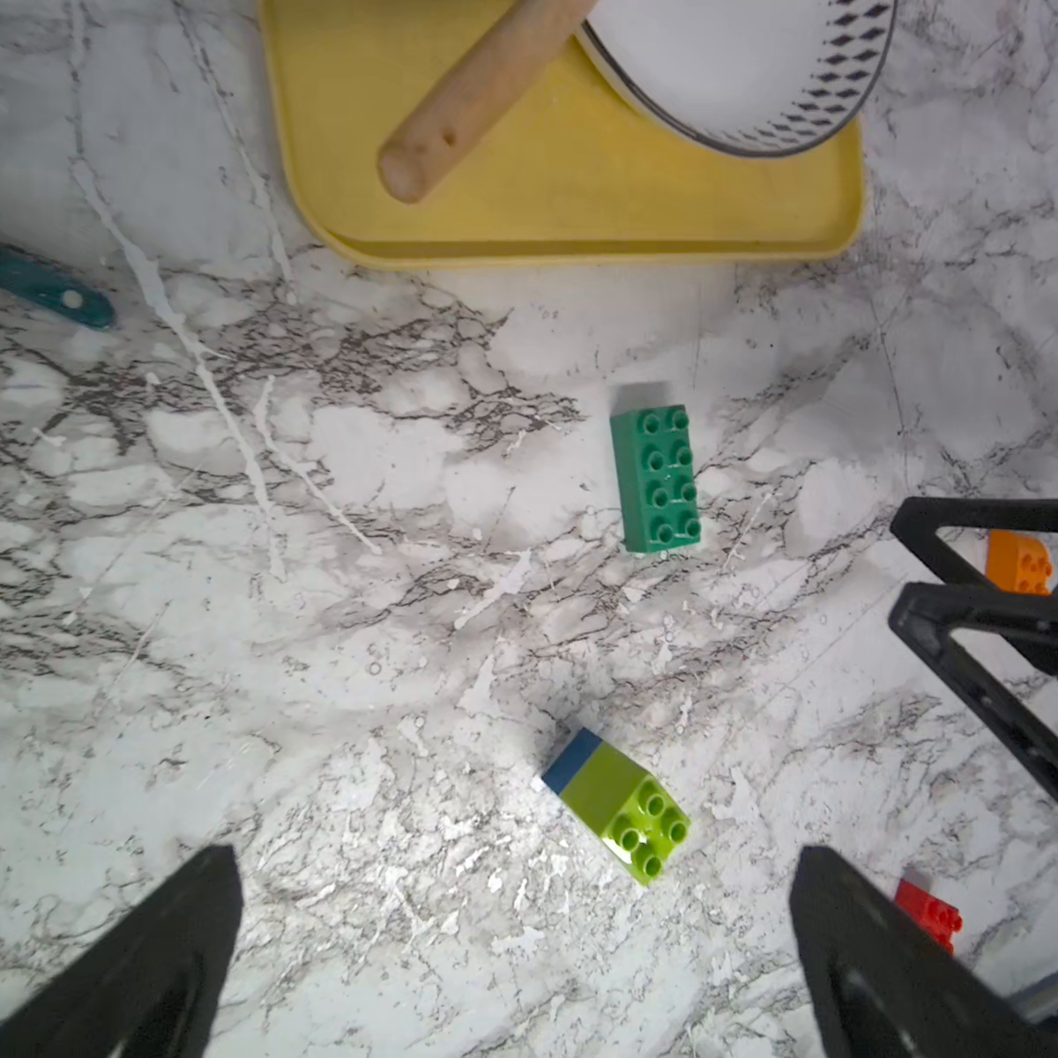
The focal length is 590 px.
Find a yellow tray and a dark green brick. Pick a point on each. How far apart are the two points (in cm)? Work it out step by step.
Yellow tray: pixel (578, 182), depth ~ 27.1 cm
Dark green brick: pixel (649, 435), depth ~ 26.8 cm
Difference in the image plane ~ 11.4 cm
Depth difference = 27.1 - 26.8 = 0.3 cm
Distance = sqrt(difference in the image plane**2 + depth difference**2) = sqrt(11.4**2 + 0.3**2) = 11.4 cm
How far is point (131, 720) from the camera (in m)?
0.216
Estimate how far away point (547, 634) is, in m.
0.277
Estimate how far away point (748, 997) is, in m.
0.327
